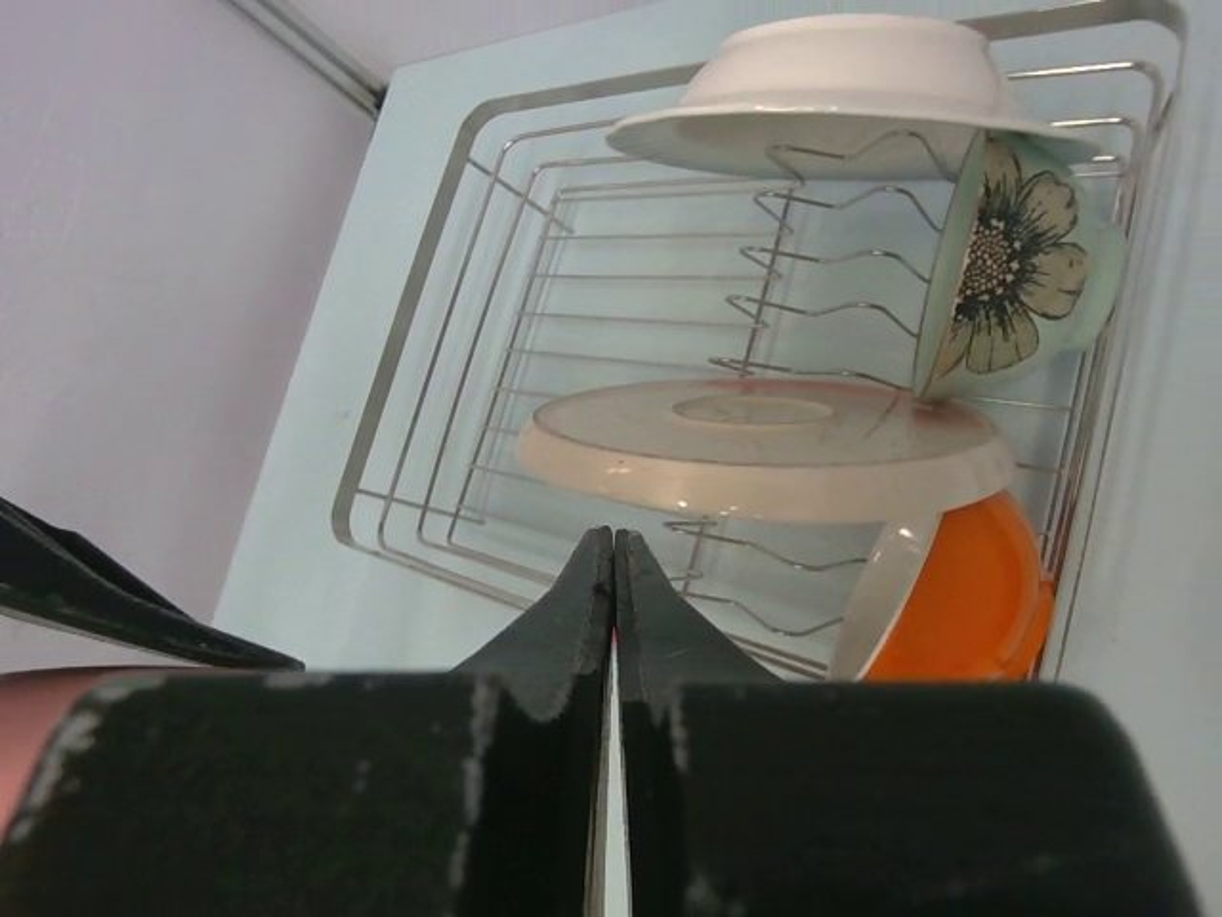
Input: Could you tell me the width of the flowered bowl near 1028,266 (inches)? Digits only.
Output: 2.7
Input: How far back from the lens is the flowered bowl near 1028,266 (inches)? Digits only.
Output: 10.4
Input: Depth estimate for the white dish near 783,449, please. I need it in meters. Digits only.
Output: 0.249
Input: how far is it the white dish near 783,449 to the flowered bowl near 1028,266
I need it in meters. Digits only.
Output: 0.114
